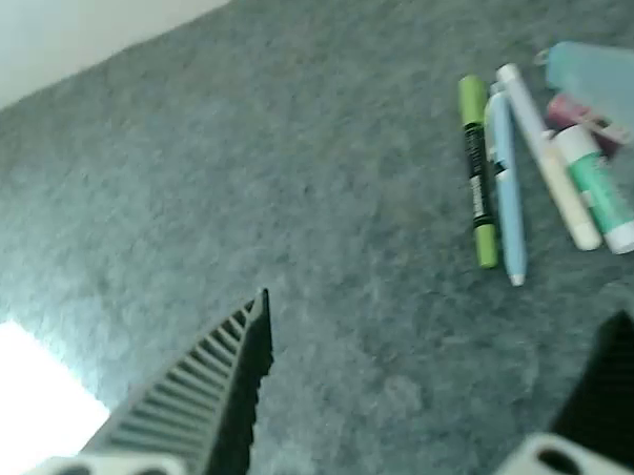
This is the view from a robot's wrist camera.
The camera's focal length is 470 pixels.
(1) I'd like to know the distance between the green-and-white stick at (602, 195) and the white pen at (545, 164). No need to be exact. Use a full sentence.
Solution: Going straight from the green-and-white stick at (602, 195) to the white pen at (545, 164) covers 4 centimeters.
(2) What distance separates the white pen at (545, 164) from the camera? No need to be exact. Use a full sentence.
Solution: In camera coordinates, the white pen at (545, 164) has a depth of 31 centimeters.
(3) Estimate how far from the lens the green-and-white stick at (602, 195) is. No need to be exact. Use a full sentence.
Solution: In camera coordinates, the green-and-white stick at (602, 195) has a depth of 29 centimeters.
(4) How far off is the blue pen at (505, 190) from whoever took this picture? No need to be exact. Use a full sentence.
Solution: The depth of the blue pen at (505, 190) is 31 centimeters.
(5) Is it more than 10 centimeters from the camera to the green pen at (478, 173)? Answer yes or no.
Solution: Yes.
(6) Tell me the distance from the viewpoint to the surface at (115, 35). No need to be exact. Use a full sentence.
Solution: From where the picture was taken, the surface at (115, 35) is about 44 centimeters away.
